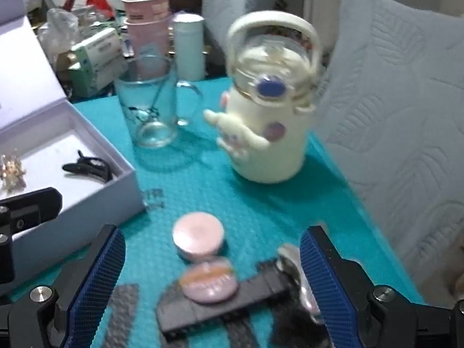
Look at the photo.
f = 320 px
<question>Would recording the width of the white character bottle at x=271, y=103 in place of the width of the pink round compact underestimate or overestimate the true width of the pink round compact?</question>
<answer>Overestimate</answer>
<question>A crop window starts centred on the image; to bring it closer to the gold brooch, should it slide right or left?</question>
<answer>Left</answer>
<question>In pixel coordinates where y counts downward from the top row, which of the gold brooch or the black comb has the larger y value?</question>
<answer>The black comb</answer>
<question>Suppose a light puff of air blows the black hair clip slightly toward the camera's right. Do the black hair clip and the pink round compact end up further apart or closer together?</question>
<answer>Closer together</answer>
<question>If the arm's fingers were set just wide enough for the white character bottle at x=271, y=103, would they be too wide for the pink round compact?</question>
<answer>Yes</answer>
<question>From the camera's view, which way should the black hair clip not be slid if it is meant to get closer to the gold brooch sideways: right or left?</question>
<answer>Right</answer>
